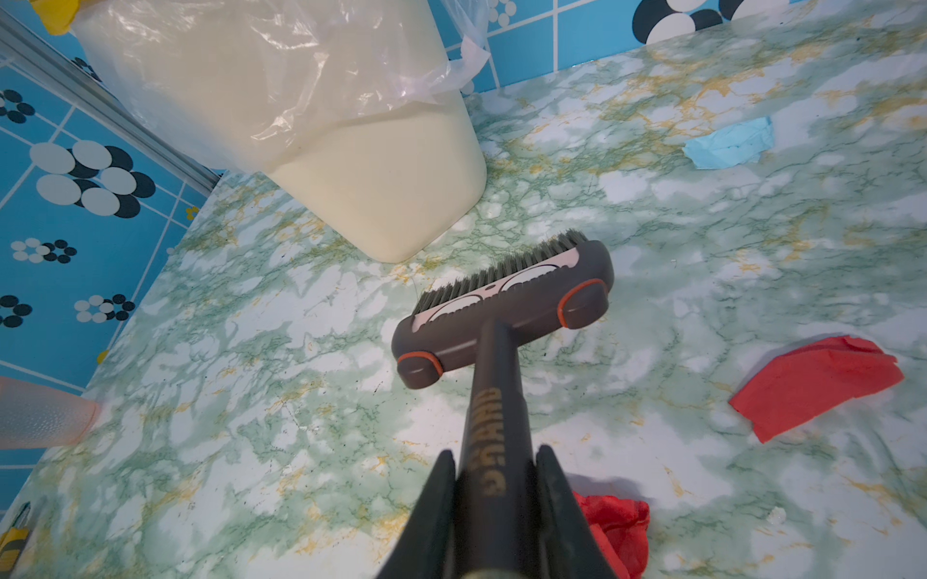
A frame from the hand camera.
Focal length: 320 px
(1) Which direction should the light blue scrap at (727, 143) be pushed, toward the camera or away from the camera, so it ends up the same distance from the lens as the red scrap at (622, 521)?
Solution: toward the camera
(2) For someone facing the lens head-on, which arm, right or left, could reach the red scrap at (622, 521) without crossing their body?
Solution: left
(3) Applying a synthetic depth-of-field filter focused right near the lens, which would lose more detail, the red scrap at (622, 521) or the light blue scrap at (727, 143)?
Solution: the light blue scrap
